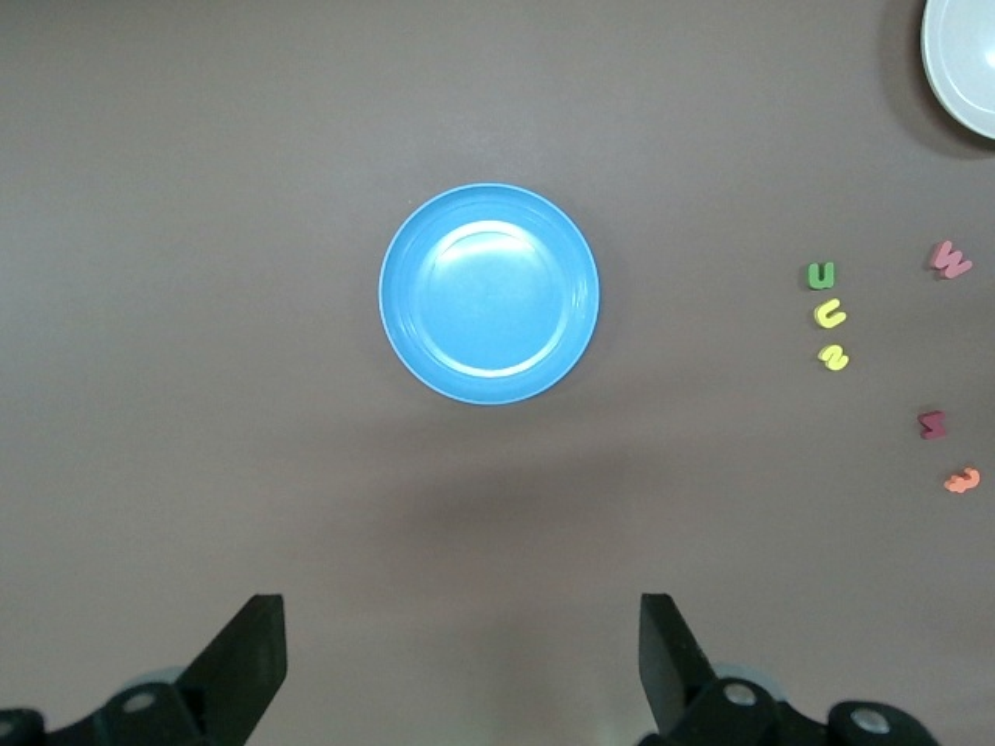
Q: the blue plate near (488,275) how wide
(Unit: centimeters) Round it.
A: ~20 centimeters
